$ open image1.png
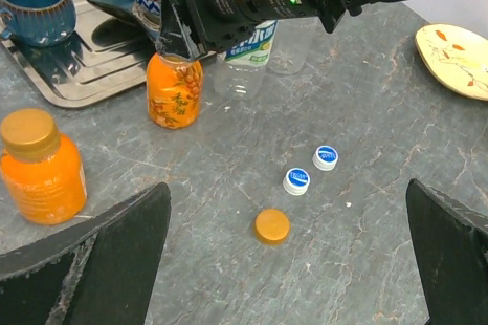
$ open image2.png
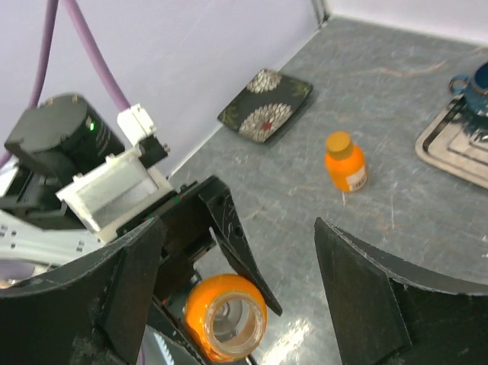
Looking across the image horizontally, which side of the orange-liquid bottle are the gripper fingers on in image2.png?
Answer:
Left.
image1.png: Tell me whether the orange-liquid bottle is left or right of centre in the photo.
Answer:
Left.
